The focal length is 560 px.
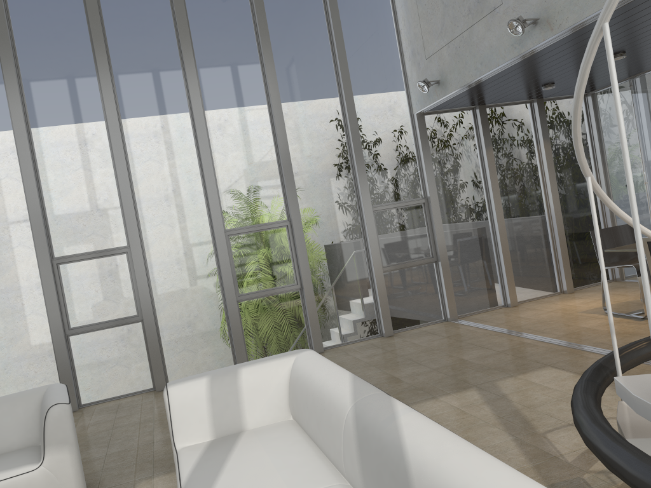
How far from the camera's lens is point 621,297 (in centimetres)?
693

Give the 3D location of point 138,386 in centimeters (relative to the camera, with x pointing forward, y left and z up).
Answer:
(621, 205, -157)

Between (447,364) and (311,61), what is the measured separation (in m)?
3.93

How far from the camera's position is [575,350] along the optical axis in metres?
5.02

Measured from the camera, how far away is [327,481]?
240 cm

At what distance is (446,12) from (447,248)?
287 centimetres

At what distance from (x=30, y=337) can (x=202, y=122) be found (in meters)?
2.94

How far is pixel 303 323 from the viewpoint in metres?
6.76

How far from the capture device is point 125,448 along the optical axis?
4444mm

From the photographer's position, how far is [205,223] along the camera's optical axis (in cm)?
646

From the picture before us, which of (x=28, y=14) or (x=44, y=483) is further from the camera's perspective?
(x=28, y=14)

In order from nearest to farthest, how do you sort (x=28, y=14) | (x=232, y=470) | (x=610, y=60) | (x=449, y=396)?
1. (x=610, y=60)
2. (x=232, y=470)
3. (x=449, y=396)
4. (x=28, y=14)

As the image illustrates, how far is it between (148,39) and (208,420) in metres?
4.72

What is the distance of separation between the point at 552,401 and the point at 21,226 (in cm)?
532

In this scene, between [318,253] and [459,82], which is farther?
[318,253]

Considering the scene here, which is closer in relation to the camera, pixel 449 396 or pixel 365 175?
pixel 449 396

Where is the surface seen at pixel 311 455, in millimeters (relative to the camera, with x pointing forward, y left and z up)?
(2706, 66, -1015)

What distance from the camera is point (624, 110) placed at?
743cm

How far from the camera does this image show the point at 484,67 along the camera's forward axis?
5621mm

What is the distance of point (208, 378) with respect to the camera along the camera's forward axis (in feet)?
10.9

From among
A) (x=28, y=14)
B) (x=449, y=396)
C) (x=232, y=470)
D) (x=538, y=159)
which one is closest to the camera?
(x=232, y=470)

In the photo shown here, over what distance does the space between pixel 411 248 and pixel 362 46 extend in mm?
2616

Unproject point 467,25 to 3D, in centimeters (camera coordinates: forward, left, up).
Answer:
(577, -146, 224)
